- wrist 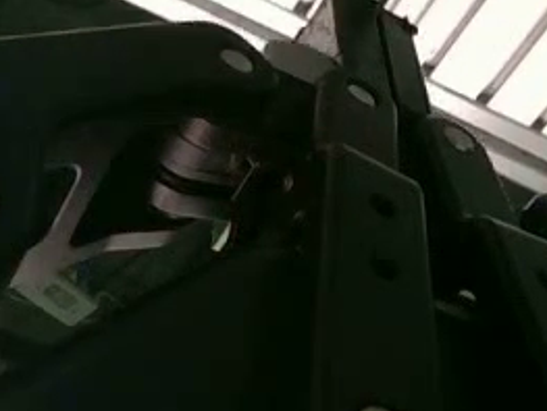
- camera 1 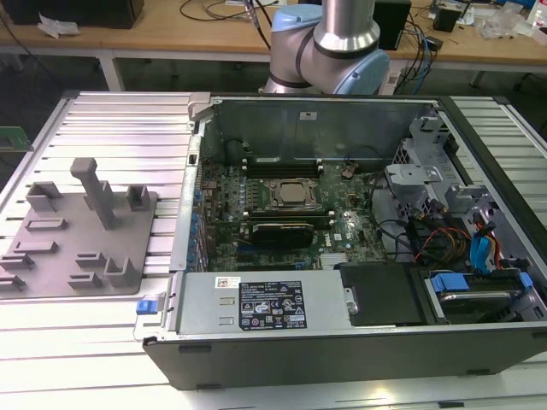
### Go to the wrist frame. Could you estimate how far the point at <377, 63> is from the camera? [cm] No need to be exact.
14 cm, roughly.

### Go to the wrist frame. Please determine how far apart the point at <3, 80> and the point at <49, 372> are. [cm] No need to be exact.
Straight line: 4 cm.

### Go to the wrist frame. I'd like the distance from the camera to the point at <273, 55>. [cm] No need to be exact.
13 cm or so.

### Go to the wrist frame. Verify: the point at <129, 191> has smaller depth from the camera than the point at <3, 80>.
Nope.

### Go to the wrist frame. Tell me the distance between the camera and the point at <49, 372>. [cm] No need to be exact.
That's 7 cm.

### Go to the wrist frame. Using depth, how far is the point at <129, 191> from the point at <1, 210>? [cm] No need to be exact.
Around 4 cm, point to point.

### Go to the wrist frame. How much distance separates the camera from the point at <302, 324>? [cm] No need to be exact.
It's 8 cm away.

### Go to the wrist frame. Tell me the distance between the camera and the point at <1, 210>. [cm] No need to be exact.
It's about 8 cm away.

